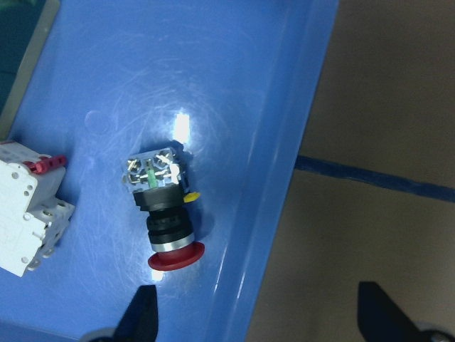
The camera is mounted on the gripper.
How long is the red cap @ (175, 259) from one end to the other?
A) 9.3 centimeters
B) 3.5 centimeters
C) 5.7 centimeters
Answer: B
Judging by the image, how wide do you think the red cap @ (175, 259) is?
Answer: 1.1 centimeters
